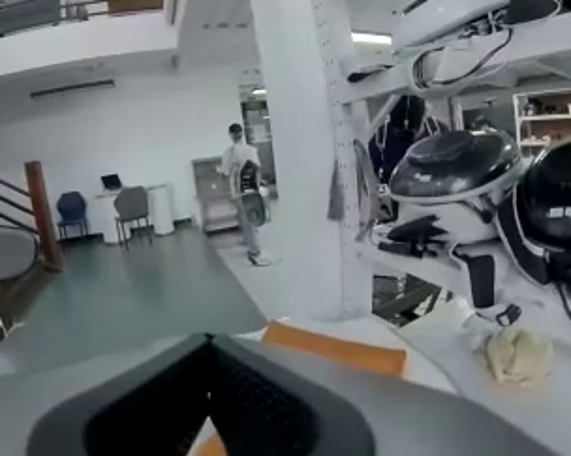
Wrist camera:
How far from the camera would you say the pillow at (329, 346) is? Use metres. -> 0.69
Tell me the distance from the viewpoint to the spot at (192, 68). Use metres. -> 3.67
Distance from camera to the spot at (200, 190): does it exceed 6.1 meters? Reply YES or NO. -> NO
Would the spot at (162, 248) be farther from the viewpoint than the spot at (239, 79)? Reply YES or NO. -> NO
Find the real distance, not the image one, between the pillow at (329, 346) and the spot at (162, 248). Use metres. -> 2.96
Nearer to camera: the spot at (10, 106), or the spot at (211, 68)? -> spot at (10, 106)
